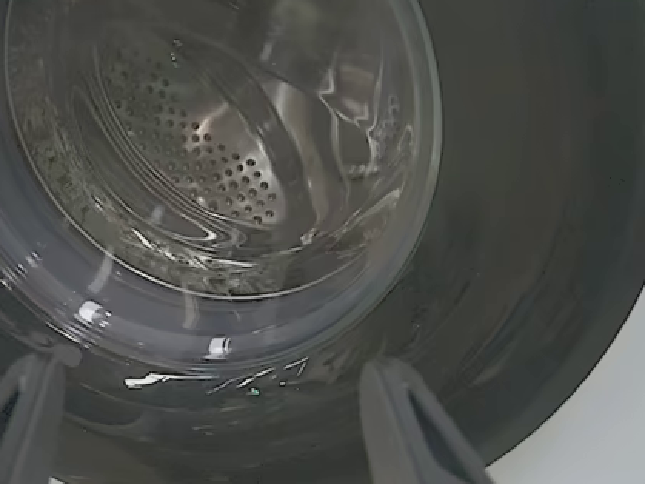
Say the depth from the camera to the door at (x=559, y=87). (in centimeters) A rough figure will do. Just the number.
32

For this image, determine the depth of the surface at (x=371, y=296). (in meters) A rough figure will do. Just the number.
0.41

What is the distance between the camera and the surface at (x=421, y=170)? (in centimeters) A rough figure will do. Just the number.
38

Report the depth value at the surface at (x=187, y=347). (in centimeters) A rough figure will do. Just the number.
45

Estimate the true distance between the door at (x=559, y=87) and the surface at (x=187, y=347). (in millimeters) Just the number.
250

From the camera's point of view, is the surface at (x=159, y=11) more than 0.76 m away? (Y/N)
N

